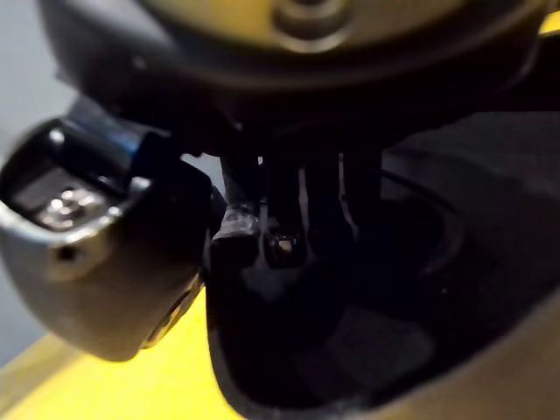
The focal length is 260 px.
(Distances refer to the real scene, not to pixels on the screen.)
So how far is pixel <276, 283> from pixel <477, 113>?
=> 15.1cm
What's the camera's distance to pixel <276, 283>?
=> 9.2cm
Distance of pixel <507, 284> from the lens?
=> 6.8cm
Depth-wise, which is further back, pixel <335, 341> or pixel <425, 189>?
=> pixel <425, 189>
How far into the scene is pixel <253, 67>, counting from the camera?
=> 4.6cm
Looking at this photo, would you say pixel <477, 113> is nearer to the camera than pixel <129, 71>?
=> no
Now find how far pixel <335, 341> is from pixel <507, 284>.
=> 4.9cm
